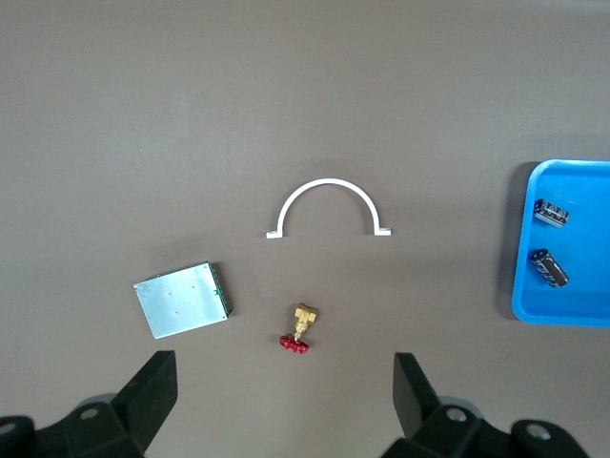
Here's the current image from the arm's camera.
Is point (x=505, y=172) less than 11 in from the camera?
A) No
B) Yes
A)

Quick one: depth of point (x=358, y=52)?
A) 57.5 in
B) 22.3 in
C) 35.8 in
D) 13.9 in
B)

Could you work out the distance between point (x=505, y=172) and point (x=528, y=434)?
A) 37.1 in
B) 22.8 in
B)

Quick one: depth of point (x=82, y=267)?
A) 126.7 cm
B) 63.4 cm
B)

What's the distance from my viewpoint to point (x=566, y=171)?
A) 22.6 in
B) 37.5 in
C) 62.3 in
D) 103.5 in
A)

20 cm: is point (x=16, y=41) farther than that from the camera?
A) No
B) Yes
B)

